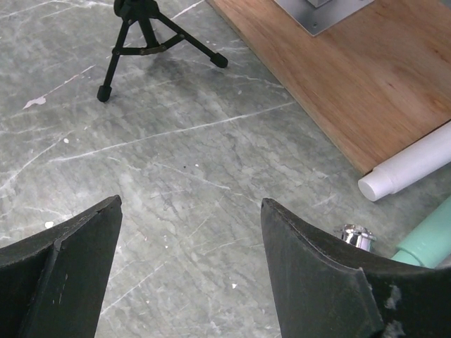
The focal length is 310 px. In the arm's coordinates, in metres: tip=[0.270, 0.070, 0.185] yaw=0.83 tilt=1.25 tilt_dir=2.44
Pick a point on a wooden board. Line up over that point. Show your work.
Wooden board: at (391, 73)
Going straight down, the gripper lands at: (217, 249)
Gap right in the picture ≈ 0.205 m
Gap up in the picture ≈ 0.190 m
Picture right, in the arm's axes = (cos(yaw), sin(yaw)) = (cos(0.83), sin(0.83)) = (0.675, 0.738)
Picture up, in the arm's axes = (-sin(yaw), cos(yaw)) = (-0.738, 0.675)
Move = gap right × picture right + gap up × picture up = 0.205 × (0.675, 0.738) + 0.190 × (-0.738, 0.675) = (-0.002, 0.280) m
New position = tip + move = (0.270, 0.070) + (-0.002, 0.280) = (0.268, 0.350) m
Length of the move = √((-0.002)² + 0.280²) = 0.280 m
Lined up to begin with (within 0.02 m)? 0.280 ≥ 0.02, so no
